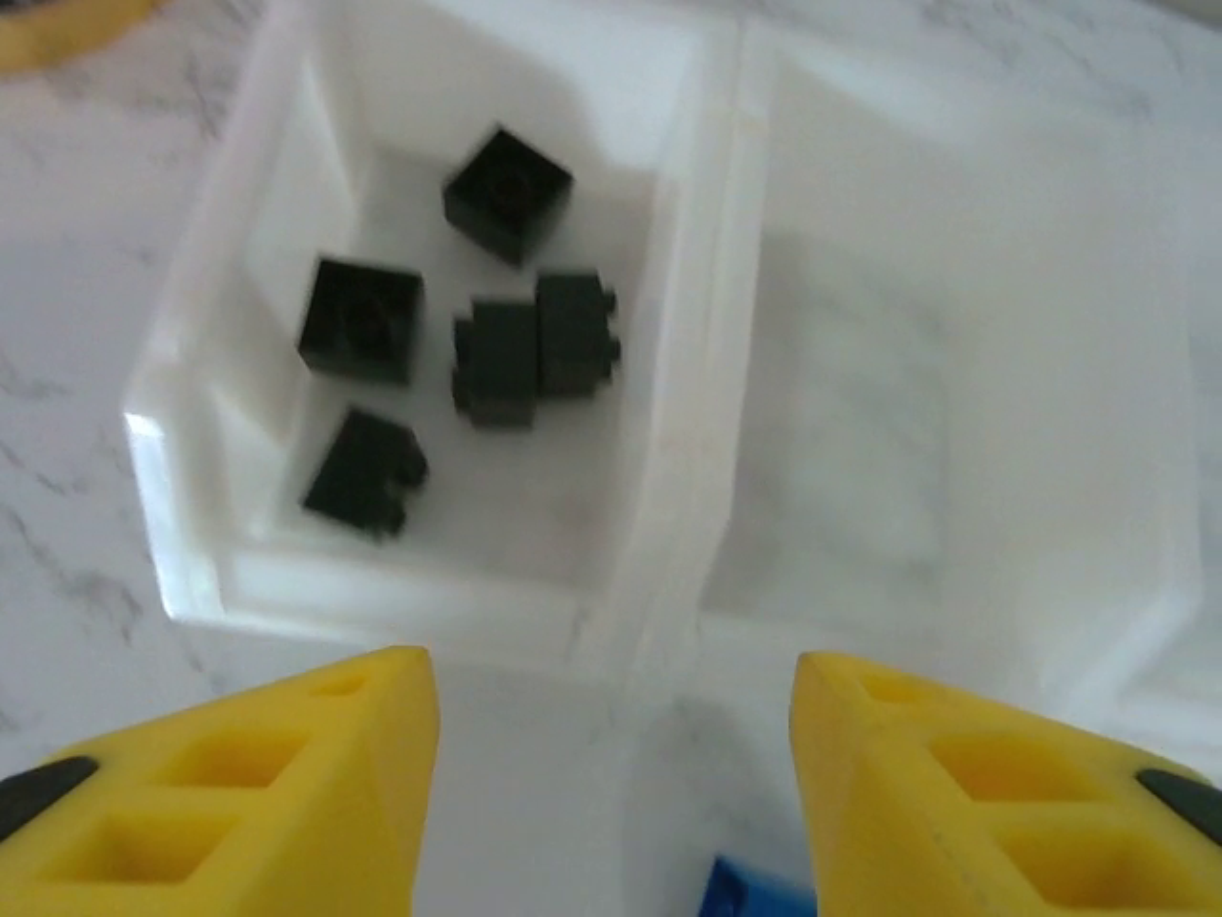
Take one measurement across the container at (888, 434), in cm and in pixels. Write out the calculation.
Actual size ≈ 25.2 cm
Edge pixels: (165, 296), (1190, 410)
Size in the image = √((1190 - 165)² + (410 - 296)²) = 1031 px
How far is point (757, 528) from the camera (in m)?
0.250
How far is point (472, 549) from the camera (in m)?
0.235
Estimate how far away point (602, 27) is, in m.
0.204
